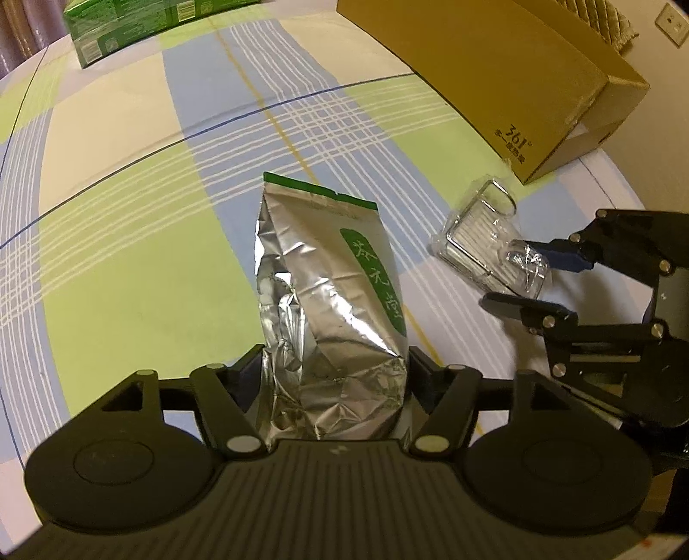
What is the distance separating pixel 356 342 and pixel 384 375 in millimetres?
17

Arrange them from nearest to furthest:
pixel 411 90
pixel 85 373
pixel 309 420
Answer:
pixel 309 420 < pixel 85 373 < pixel 411 90

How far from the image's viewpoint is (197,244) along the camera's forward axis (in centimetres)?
18.5

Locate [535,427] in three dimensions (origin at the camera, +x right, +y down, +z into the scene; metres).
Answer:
(0.044, 0.035, 0.056)

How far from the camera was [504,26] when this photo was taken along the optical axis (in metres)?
0.164

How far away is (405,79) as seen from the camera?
0.276m

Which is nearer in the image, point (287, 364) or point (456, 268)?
point (287, 364)

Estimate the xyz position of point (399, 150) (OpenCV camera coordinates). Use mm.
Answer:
(47, -95, 233)

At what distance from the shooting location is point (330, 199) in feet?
0.520

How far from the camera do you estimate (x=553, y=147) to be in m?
0.192

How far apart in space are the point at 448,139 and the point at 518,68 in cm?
9.0

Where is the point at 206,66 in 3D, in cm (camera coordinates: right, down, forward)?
(-13.1, -20.7, 25.3)

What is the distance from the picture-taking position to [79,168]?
19.4 centimetres

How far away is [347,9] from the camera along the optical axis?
306 mm

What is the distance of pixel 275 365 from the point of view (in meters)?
0.130

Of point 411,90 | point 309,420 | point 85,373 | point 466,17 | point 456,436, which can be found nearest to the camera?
point 456,436

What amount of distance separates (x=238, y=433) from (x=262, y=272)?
88 mm

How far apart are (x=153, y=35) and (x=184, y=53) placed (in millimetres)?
95

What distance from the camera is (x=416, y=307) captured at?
18.4 centimetres

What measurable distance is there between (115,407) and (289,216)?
10.4 centimetres

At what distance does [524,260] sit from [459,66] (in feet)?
0.605

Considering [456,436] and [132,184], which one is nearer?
[456,436]

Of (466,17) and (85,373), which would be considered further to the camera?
(466,17)
